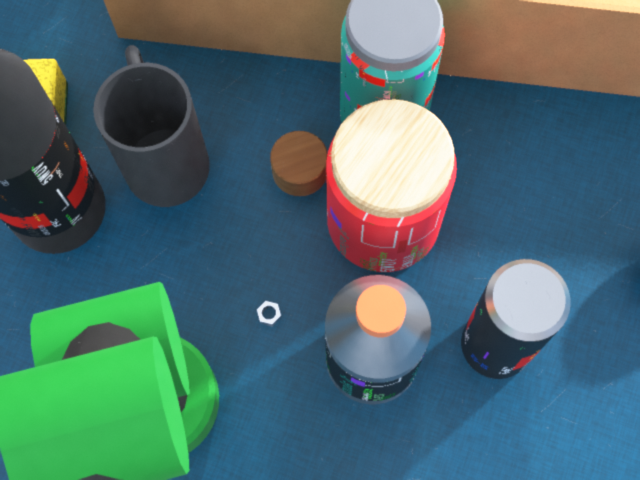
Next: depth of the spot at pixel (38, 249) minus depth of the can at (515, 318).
15.2cm
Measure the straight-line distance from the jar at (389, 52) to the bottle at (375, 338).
18.9cm
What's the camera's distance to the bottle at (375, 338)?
62.2cm
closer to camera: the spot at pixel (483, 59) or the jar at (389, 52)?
the jar at (389, 52)
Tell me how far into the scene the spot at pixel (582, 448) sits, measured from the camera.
72.6cm
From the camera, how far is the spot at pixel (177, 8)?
78.0cm
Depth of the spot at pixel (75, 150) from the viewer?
69.9cm
